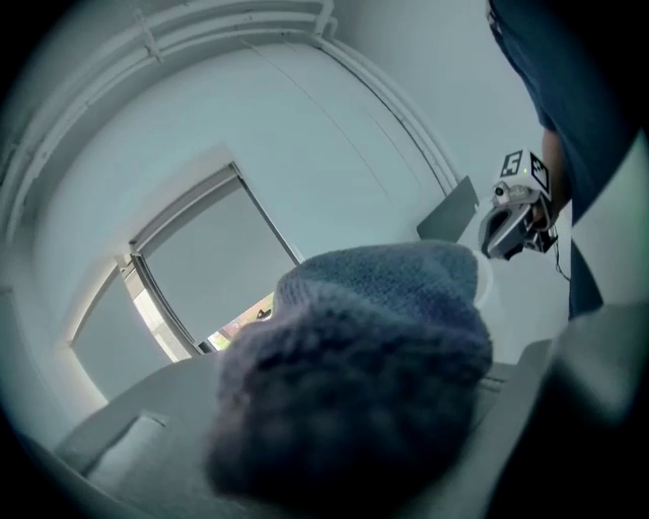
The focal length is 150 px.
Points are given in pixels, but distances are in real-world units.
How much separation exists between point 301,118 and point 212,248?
80.0cm

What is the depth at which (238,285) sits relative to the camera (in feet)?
2.306

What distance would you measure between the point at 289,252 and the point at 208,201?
51.2 cm

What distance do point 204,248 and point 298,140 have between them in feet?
2.293

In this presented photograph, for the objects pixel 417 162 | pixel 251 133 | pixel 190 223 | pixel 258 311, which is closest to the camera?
pixel 251 133

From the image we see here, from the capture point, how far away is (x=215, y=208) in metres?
0.673

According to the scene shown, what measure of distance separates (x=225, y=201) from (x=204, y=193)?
117 mm

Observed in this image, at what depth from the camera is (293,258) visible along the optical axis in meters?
0.776

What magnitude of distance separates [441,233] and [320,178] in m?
0.602

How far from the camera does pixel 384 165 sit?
0.727 meters

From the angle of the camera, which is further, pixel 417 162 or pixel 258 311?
pixel 258 311

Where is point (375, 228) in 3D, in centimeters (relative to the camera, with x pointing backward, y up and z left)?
(-68.6, 13.3, -24.2)

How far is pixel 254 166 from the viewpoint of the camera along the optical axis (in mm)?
541

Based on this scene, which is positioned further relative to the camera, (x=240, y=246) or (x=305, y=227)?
(x=240, y=246)

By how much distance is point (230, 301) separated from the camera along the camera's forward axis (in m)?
0.689

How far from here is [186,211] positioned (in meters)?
0.612

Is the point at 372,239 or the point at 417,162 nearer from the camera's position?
the point at 372,239

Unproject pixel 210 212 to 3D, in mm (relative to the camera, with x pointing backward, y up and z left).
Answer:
(-666, 230, 581)

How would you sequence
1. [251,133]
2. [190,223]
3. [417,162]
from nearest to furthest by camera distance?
[251,133], [190,223], [417,162]

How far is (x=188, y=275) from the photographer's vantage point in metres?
0.633

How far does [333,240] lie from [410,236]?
17.42 inches

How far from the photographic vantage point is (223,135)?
0.497 metres

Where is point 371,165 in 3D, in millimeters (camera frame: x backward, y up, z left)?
(-701, 471, -247)
